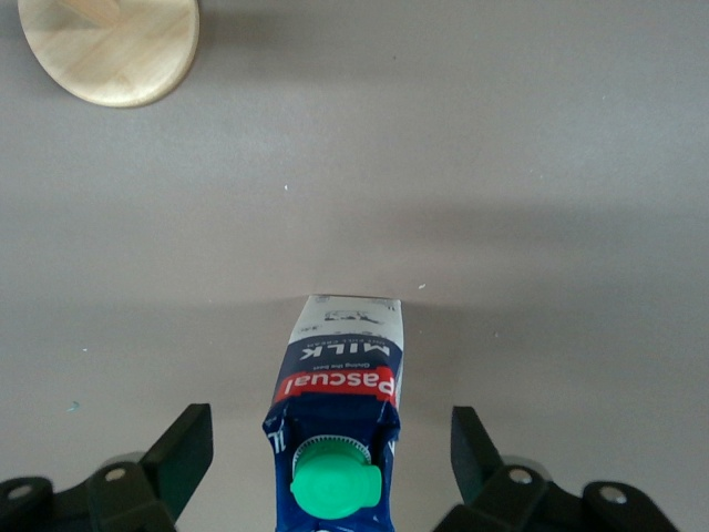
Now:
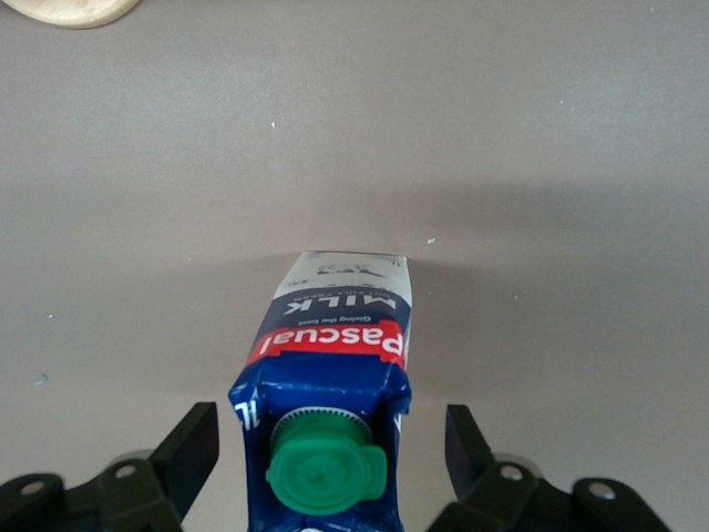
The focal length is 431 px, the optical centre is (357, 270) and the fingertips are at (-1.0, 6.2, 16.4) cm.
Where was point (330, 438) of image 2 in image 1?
[339, 459]
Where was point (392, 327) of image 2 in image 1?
[386, 372]
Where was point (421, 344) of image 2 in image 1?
[413, 376]
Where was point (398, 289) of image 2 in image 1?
[391, 335]
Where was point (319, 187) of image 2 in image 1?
[325, 240]
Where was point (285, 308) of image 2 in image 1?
[300, 353]
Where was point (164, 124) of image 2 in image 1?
[192, 186]
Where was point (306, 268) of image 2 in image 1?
[315, 314]
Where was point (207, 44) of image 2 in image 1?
[231, 121]
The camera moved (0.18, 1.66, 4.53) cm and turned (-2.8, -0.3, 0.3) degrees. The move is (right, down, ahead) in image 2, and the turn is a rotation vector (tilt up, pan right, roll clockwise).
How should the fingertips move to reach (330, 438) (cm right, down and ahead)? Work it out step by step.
Same point in image 1: (339, 459)
Lens distortion: small, but there's too little parallax to triangulate reliably
Depth by eye ≈ 12.2 cm
Right of the camera = (x - centre x) * depth / focal length = (330 - 357) * 12.2 / 431 = -0.8 cm
Down from the camera = (y - centre y) * depth / focal length = (438 - 270) * 12.2 / 431 = 4.8 cm
From the fingertips = (right, down, depth) - fingertips = (-0.8, 4.8, 12.2) - (-1.0, 6.2, 16.4) = (0.2, -1.4, -4.2) cm
Between the fingers? no
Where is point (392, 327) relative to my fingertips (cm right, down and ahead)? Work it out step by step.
Same point in image 1: (386, 372)
Lens distortion: small
Without the rotation = (386, 372) rotated by (2.8, 0.3, -0.3) degrees = (388, 350)
Disparity in y = 350 - 327 = 23 px
Pixels from centre = 350 - 270 = 80 px
Depth = (focal length * move down - pixels from centre * move ahead) / disparity = (431 * 1.66 - 80 * 4.53) / 23 = (715.46 - 362.4) / 23 = 353.06 / 23 = 15.4 cm
Right of the camera = (x - centre x) * depth / focal length = (392 - 357) * 15.4 / 431 = 1.3 cm
Down from the camera = (y - centre y) * depth / focal length = (327 - 270) * 15.4 / 431 = 2.0 cm
From the fingertips = (right, down, depth) - fingertips = (1.3, 2.0, 15.4) - (-1.0, 6.2, 16.4) = (2.3, -4.2, -1.0) cm
Between the fingers? no
